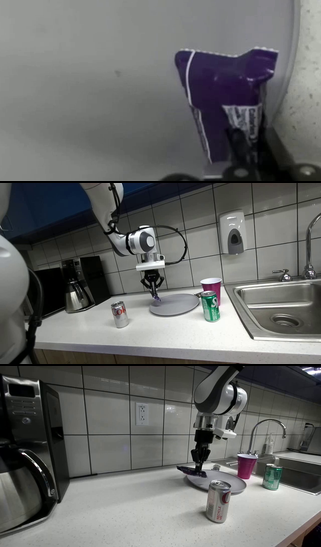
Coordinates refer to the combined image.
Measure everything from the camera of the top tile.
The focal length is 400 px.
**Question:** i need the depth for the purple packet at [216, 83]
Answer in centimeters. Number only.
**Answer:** 16.0

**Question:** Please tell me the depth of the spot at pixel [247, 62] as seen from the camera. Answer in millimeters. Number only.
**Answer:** 160

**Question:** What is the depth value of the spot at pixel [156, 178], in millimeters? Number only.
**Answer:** 245

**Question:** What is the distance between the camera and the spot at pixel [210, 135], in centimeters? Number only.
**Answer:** 16.9

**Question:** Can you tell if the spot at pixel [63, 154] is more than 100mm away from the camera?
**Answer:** Yep

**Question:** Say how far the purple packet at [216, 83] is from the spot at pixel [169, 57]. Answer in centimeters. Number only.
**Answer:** 6.5

